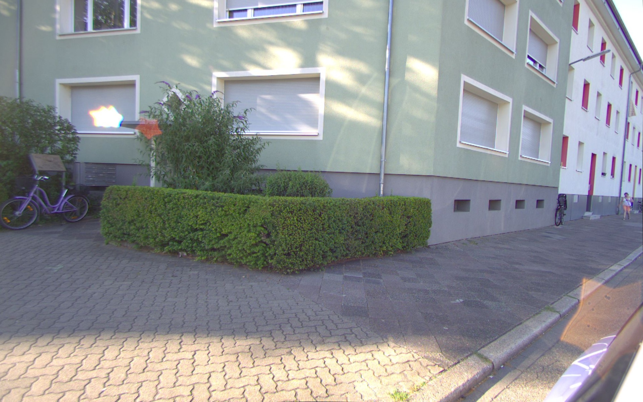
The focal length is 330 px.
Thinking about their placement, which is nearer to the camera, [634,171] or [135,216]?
[135,216]

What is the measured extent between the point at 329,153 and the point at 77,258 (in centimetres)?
543

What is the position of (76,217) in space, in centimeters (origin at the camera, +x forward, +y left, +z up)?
(814, 590, -48)

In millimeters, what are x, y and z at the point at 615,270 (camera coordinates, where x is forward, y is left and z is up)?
(6539, -5867, -1383)

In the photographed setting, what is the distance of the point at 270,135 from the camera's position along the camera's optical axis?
28.3 feet

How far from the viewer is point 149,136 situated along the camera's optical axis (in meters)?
6.07

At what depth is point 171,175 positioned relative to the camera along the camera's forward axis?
6.90 m

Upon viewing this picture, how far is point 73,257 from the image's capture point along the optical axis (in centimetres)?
499

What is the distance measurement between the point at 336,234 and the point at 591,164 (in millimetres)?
19111

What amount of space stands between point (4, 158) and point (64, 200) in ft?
5.10

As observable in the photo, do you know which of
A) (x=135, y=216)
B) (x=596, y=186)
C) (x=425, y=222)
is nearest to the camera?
(x=135, y=216)

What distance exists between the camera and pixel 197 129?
601cm

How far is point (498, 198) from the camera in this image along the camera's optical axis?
34.0ft

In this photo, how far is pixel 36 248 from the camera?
5.44m

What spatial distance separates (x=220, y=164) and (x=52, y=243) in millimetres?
3166

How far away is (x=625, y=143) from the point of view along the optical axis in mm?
23538

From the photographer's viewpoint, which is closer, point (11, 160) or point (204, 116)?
point (204, 116)

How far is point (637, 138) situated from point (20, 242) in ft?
124

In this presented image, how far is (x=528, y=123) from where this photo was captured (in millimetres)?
11926

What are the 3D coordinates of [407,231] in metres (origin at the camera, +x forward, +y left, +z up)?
(6.74, -1.82, -0.67)

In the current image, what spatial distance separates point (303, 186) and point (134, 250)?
309 cm

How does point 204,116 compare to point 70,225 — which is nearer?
point 204,116

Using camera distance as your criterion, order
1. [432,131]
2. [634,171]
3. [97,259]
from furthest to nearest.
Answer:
[634,171] → [432,131] → [97,259]
